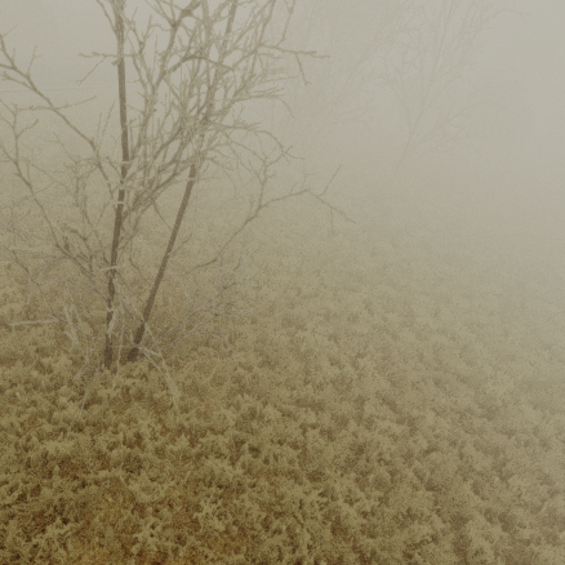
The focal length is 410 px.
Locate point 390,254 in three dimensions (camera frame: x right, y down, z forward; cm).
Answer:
(394, -108, 1613)

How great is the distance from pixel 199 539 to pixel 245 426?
231 centimetres

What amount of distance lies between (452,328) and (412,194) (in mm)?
11822

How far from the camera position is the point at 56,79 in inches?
911

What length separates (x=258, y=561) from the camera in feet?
21.0

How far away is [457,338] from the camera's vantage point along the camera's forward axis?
44.6ft

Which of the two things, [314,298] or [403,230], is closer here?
[314,298]

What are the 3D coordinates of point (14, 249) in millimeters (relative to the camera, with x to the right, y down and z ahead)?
(-4239, -520, 6038)

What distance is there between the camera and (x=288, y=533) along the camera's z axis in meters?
7.23

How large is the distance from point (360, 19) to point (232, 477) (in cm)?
3228

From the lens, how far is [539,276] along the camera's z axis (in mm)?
18499

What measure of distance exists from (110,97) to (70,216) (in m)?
13.9

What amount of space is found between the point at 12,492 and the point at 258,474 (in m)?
4.16

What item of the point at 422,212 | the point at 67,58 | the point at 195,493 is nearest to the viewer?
the point at 195,493

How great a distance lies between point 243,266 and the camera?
7478mm

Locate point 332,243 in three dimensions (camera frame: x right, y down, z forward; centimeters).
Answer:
(176, -150, 1576)

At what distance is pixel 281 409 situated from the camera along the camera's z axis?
9057 millimetres

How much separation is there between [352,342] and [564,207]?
27.6m

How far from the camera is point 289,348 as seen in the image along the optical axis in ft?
35.9

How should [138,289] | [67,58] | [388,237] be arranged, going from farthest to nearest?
[67,58] > [388,237] > [138,289]

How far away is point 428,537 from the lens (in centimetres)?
769

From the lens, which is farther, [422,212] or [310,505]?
[422,212]

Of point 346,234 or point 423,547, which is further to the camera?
point 346,234
